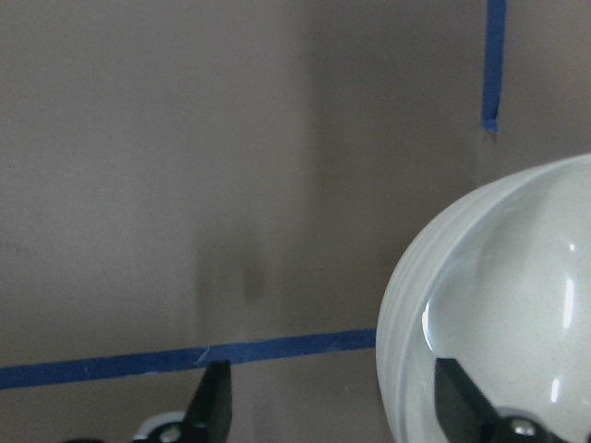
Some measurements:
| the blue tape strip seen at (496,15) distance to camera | 196 millimetres |
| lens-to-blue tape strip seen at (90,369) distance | 181 millimetres |
